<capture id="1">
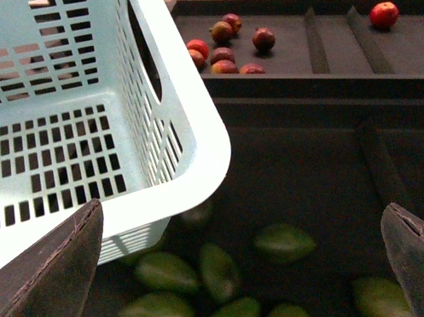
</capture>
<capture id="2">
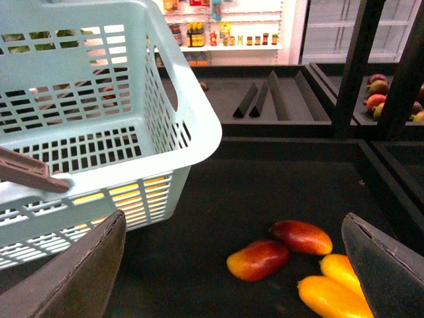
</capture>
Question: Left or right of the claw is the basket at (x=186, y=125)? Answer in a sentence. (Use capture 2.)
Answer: Relative to my fingers, the basket at (x=186, y=125) is on my left.

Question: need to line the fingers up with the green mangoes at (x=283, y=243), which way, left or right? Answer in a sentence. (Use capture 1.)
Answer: The green mangoes at (x=283, y=243) are positioned to the gripper's right.

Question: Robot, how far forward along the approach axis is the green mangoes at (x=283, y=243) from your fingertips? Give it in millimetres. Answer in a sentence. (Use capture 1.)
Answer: Measured along the approach axis, the fingertips are short of the green mangoes at (x=283, y=243) by 275 mm.

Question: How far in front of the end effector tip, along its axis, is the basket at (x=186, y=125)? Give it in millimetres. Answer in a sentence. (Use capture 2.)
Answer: Along where the gripper points, the separation between its tips and the basket at (x=186, y=125) is 163 mm.

